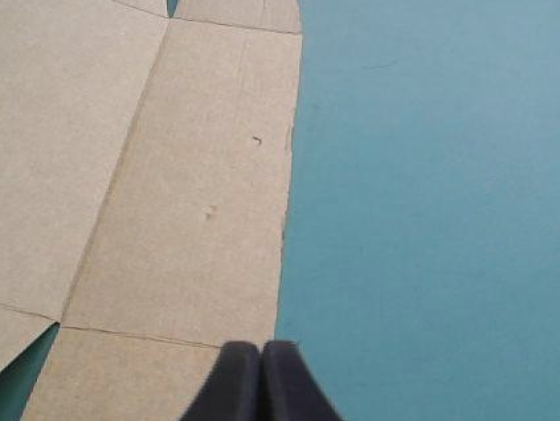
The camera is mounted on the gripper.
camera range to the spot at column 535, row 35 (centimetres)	53
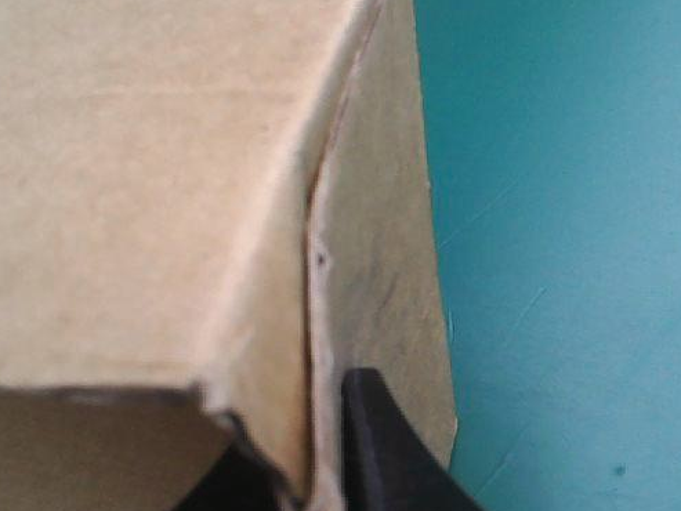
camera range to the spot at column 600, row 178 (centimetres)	27
